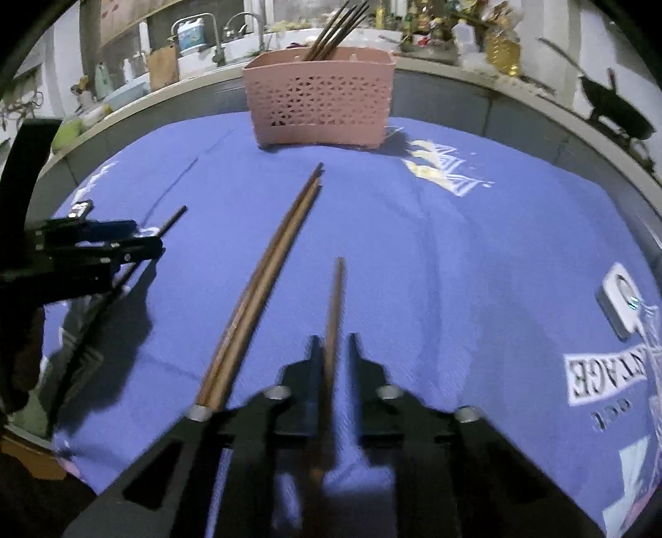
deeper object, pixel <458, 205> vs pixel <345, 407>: Pixel <458, 205>
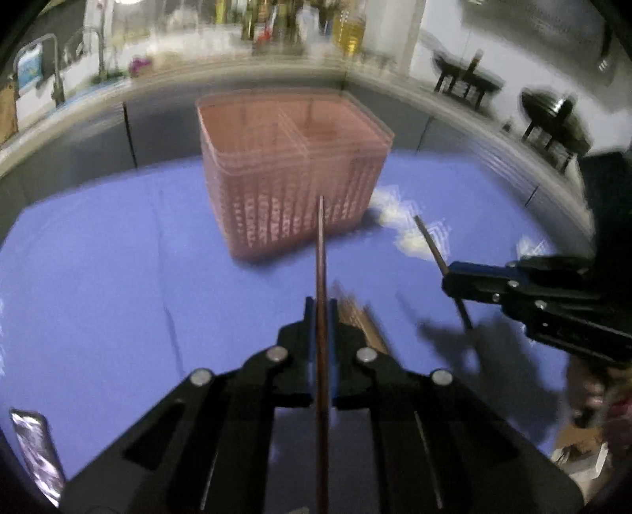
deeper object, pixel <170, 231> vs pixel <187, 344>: Pixel <170, 231>
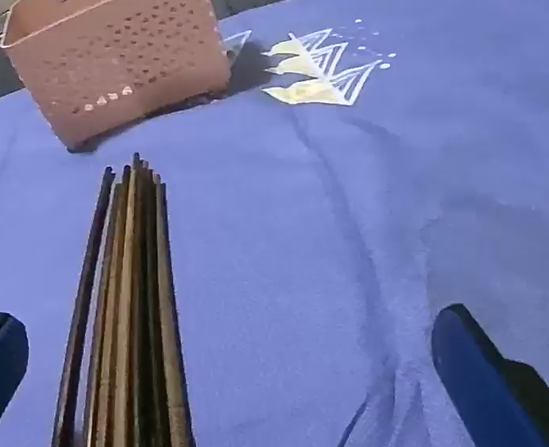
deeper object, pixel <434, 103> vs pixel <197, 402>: Pixel <434, 103>
